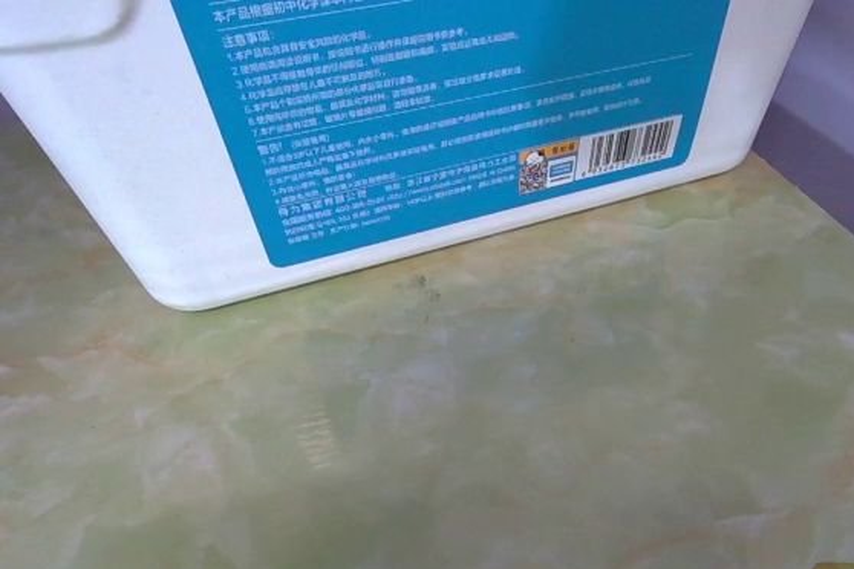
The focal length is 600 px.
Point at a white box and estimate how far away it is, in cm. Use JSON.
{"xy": [384, 153], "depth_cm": 20.5}
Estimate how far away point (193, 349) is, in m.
0.219
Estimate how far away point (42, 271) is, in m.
0.251
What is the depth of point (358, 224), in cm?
22.3
